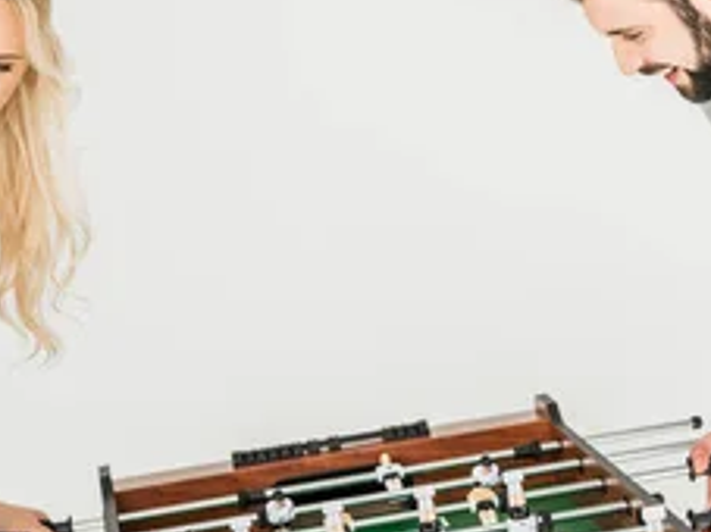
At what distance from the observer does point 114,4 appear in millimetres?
4774

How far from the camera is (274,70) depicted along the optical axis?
4828 mm

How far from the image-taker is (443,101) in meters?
4.88

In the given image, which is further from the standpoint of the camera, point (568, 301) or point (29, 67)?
point (568, 301)

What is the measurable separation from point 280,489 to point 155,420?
1.57 m

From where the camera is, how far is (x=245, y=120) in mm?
4834

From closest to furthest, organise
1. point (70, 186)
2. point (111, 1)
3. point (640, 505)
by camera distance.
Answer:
1. point (640, 505)
2. point (70, 186)
3. point (111, 1)

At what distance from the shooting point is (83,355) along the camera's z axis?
4.85 meters

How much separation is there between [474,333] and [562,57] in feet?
2.23

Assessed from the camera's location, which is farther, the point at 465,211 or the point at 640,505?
the point at 465,211

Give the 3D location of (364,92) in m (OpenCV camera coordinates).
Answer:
(0.02, -0.40, 4.85)

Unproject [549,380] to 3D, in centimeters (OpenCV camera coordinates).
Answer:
(46, 27, 493)

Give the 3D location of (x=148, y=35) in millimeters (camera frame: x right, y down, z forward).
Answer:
(-469, -523, 4799)

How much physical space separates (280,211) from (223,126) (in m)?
0.24

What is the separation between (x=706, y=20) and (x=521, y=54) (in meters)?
1.87

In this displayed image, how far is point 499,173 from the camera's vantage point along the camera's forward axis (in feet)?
16.2

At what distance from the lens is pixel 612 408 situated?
4932 millimetres

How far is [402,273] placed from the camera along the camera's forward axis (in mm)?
4920

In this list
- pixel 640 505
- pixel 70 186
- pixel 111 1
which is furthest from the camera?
pixel 111 1

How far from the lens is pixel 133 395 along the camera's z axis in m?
4.88

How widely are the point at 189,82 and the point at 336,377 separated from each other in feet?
2.49

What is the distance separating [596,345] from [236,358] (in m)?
0.85

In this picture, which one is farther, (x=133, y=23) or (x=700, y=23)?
(x=133, y=23)
